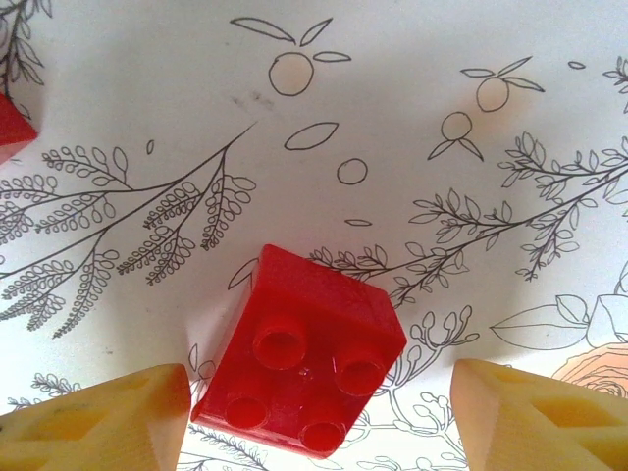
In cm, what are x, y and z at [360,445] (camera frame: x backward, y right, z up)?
(-10.9, 1.3, -6.1)

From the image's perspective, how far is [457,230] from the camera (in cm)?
8.6

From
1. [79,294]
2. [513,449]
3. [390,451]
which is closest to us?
[513,449]

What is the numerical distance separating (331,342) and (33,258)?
2.66 inches

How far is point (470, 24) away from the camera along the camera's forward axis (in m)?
0.071

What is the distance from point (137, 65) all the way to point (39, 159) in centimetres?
2.8

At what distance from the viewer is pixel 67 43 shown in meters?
0.069

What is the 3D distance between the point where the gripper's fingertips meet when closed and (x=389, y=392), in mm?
21

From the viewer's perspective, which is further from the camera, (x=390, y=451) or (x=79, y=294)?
(x=390, y=451)

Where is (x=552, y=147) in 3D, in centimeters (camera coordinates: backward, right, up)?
(-8.0, 5.0, 1.8)

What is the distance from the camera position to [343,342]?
0.253ft

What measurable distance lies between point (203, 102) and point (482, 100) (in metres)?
0.055

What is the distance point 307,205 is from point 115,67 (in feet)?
0.148

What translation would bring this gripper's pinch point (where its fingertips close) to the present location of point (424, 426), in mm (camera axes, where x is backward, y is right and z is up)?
(-14, 29, -19)

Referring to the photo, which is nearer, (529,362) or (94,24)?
(94,24)

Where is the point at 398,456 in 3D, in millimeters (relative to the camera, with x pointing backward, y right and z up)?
(-112, 24, -65)

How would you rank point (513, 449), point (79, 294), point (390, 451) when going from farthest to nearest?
point (390, 451) → point (79, 294) → point (513, 449)

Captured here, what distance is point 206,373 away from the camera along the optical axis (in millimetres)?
98

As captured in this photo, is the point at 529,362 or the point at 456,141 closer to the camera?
the point at 456,141

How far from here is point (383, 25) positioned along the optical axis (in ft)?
0.231

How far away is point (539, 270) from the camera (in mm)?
91

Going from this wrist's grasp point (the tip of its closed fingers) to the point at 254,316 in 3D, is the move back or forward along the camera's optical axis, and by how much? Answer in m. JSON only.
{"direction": "back", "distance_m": 0.019}

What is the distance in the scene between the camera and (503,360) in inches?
3.94

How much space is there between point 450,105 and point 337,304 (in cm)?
4.6

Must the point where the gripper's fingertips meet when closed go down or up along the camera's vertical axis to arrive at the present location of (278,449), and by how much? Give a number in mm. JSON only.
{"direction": "down", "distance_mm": 25}

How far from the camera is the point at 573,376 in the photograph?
0.339ft
